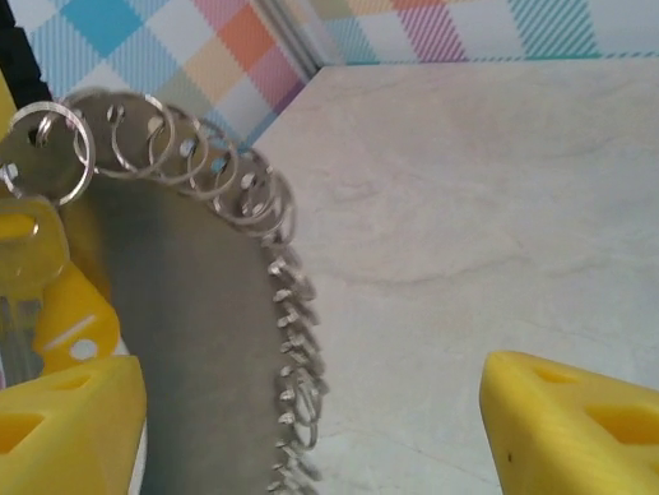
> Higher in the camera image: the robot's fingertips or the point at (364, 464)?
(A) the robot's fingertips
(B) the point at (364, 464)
(A) the robot's fingertips
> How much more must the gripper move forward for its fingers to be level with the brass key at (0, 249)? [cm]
2.2 centimeters
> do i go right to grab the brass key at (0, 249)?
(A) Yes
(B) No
(B) No
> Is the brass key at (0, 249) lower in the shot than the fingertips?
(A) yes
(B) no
(B) no
